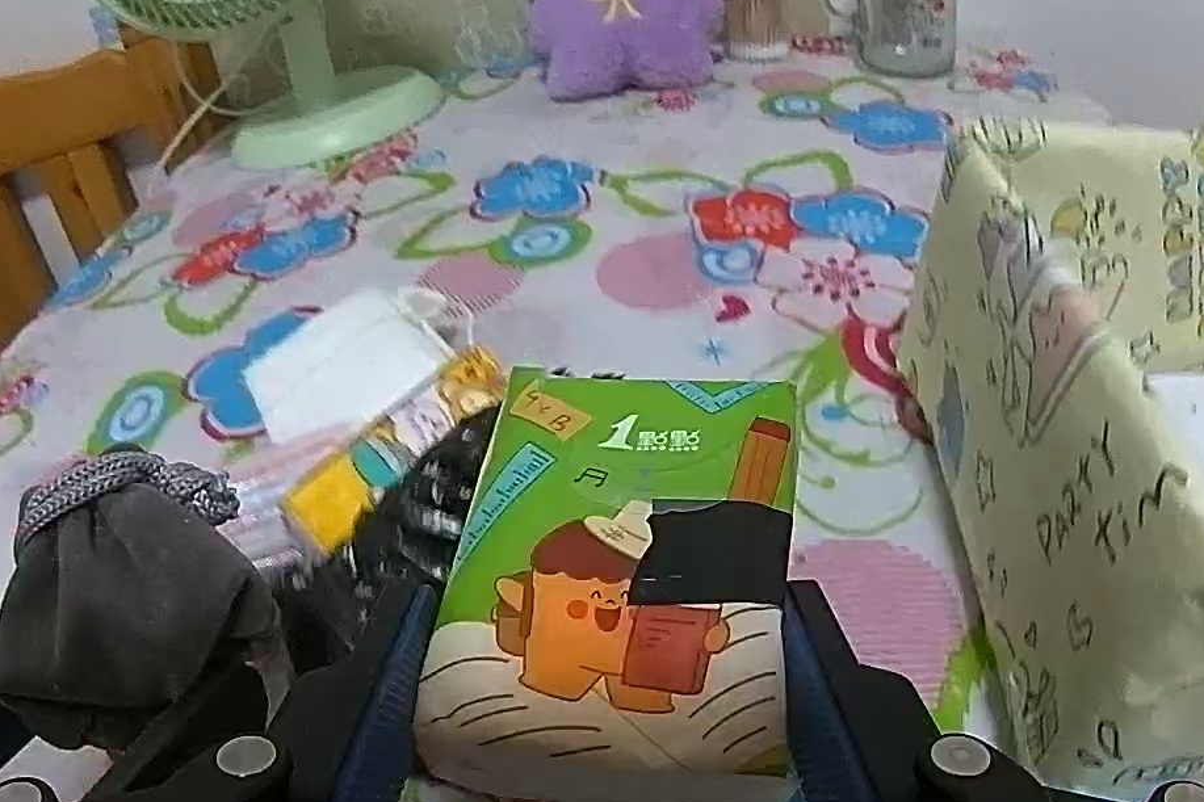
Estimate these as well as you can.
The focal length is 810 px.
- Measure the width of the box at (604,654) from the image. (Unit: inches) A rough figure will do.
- About 2 in, judging by the image.
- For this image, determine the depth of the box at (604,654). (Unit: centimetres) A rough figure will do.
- About 10 cm.
